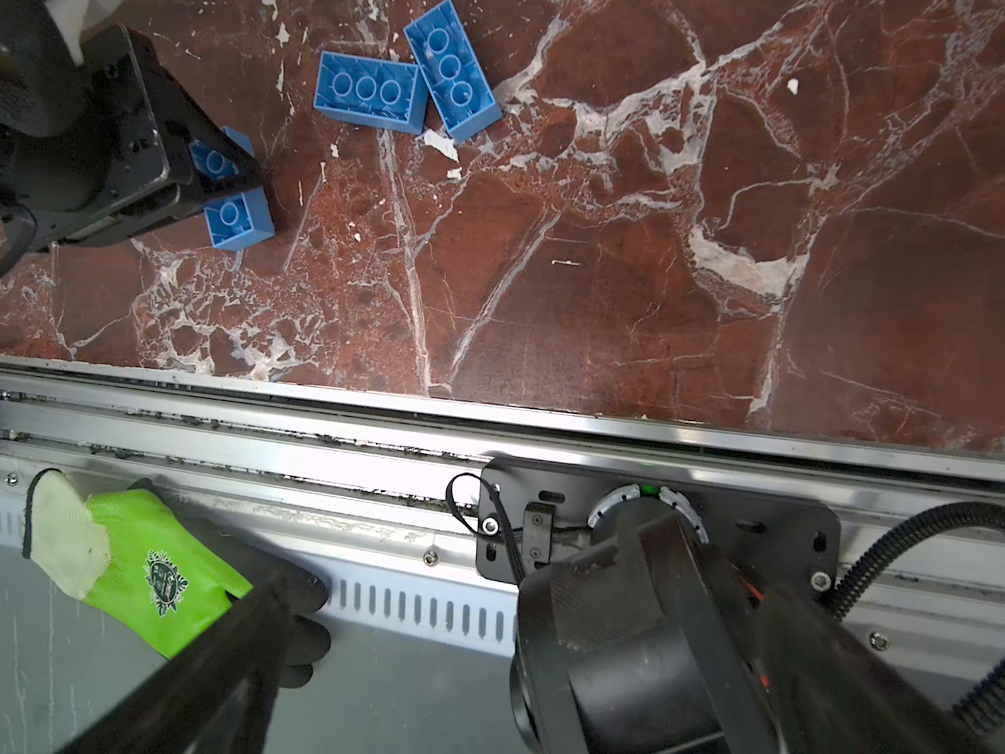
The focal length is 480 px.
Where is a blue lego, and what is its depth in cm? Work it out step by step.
Location: (438, 40)
Opposite edges: (425, 14), (479, 131)
Size in pixels = √((479 - 425)² + (131 - 14)²) = 129 px
Physical size ≈ 7.0 cm
Distance from the camera = focal length · physical size / size in pixels = 480 · 7.0 / 129 = 26.0 cm
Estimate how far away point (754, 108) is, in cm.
26.3
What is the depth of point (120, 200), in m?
0.214
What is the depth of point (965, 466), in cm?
25.2
